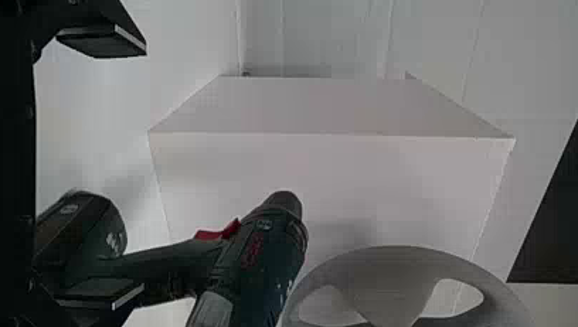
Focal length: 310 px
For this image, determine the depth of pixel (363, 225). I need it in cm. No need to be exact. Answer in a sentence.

Seen from the camera, pixel (363, 225) lies at a depth of 38 centimetres.

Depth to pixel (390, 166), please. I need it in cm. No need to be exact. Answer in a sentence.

The distance from the camera to pixel (390, 166) is 34 centimetres.

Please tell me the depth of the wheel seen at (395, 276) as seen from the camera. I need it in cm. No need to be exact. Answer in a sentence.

The depth of the wheel seen at (395, 276) is 30 centimetres.

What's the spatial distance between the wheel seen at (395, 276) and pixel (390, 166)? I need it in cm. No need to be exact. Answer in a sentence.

The Euclidean distance from the wheel seen at (395, 276) to pixel (390, 166) measures 12 centimetres.

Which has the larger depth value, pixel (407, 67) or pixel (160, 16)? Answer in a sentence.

Given pixel (407, 67) and pixel (160, 16), the farther one from the lens is pixel (407, 67).

